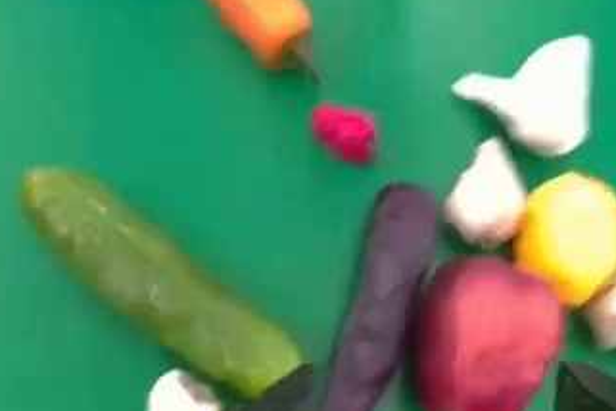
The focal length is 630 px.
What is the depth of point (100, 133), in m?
0.337
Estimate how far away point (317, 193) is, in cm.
33.9
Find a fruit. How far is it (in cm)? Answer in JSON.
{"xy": [492, 319], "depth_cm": 25.9}
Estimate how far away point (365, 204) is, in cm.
33.9
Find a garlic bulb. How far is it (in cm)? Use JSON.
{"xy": [482, 206], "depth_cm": 31.5}
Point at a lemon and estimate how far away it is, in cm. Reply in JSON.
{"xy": [572, 242], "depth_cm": 29.9}
